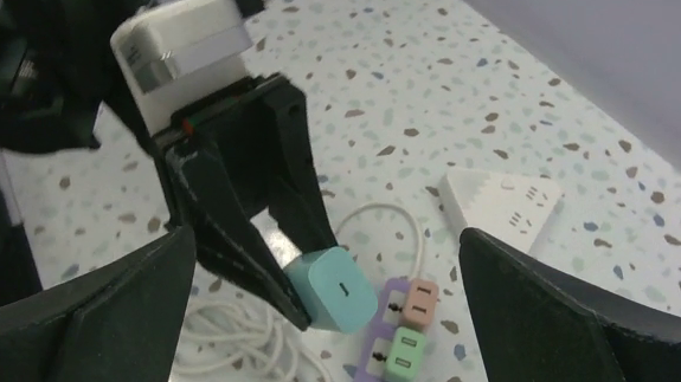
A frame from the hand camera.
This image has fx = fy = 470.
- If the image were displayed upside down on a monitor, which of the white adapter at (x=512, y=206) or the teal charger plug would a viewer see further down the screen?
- the white adapter
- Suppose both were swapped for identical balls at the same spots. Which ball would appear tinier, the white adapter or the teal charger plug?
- the white adapter
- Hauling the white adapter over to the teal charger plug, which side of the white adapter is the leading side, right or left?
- left
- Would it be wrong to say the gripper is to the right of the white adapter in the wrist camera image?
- yes
